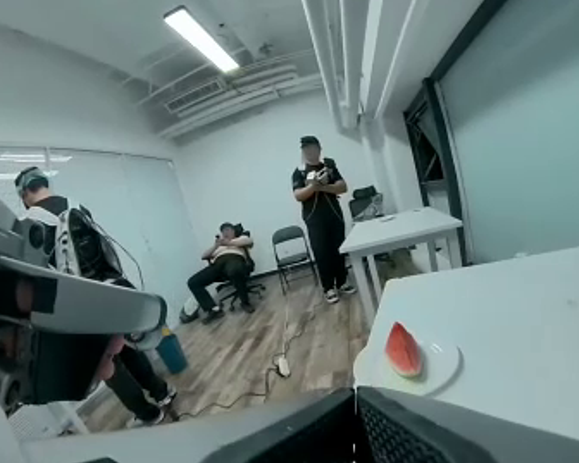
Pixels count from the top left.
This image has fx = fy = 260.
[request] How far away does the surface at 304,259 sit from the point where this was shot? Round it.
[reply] ~3.4 metres.
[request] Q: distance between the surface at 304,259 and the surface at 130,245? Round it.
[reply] ~2.2 metres.
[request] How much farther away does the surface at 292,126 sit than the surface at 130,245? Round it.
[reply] ~0.7 metres.
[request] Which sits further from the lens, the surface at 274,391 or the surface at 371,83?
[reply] The surface at 371,83.
